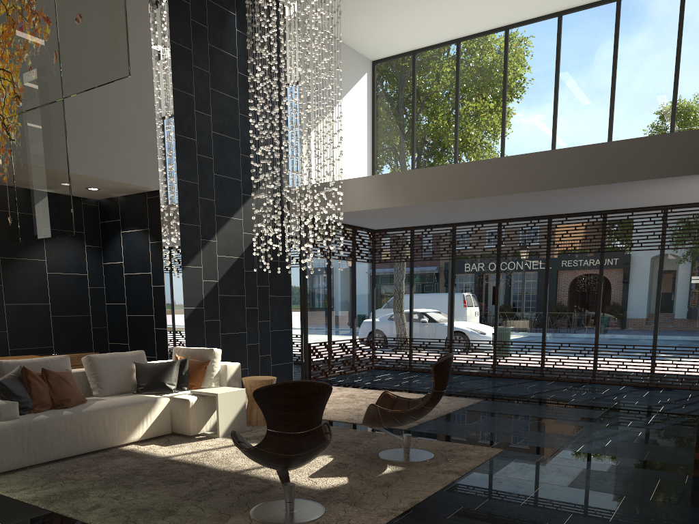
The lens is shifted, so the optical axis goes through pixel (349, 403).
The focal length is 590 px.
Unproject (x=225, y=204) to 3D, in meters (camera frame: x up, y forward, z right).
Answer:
(2.87, 8.48, -1.78)

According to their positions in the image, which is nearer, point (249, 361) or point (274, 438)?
point (274, 438)

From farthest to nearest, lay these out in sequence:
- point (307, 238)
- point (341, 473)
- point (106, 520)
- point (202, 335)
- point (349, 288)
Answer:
point (349, 288) > point (307, 238) > point (202, 335) > point (341, 473) > point (106, 520)

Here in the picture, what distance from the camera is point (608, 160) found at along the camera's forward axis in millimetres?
7272

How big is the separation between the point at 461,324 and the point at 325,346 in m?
2.61

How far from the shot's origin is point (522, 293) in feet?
34.1

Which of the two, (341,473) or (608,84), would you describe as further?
(608,84)

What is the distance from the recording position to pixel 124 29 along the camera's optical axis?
7.39ft

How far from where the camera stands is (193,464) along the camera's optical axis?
5.02 m

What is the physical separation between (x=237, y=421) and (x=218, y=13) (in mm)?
5873

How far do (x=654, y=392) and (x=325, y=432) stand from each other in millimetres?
6862

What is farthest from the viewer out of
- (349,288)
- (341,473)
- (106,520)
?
(349,288)

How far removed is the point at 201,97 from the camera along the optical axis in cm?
795

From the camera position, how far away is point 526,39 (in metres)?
9.75

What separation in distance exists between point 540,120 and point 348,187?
3486mm

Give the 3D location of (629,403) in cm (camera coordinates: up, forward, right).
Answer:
(0, 796, 378)

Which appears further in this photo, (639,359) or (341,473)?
(639,359)

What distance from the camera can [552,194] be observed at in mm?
7967

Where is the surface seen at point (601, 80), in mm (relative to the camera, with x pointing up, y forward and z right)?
(5072, 9234, 3946)

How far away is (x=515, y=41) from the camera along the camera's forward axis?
32.3 ft

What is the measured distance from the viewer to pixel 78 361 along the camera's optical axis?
24.0 feet

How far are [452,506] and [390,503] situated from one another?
42 centimetres

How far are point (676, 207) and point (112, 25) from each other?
8971 millimetres
